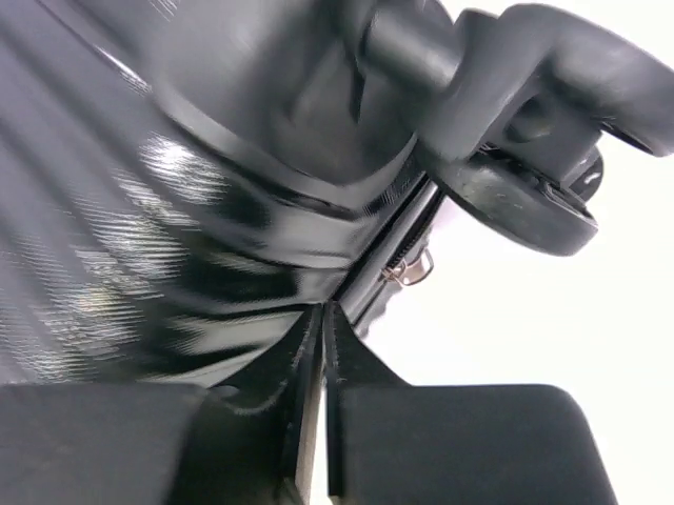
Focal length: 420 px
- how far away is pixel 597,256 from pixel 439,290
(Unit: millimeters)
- 99 millimeters
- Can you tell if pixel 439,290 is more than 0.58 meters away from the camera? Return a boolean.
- False
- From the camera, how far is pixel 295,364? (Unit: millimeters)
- 88 millimeters
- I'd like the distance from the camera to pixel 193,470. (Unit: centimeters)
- 3 centimeters
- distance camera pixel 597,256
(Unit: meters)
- 0.24 meters
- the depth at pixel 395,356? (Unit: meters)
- 0.30 meters
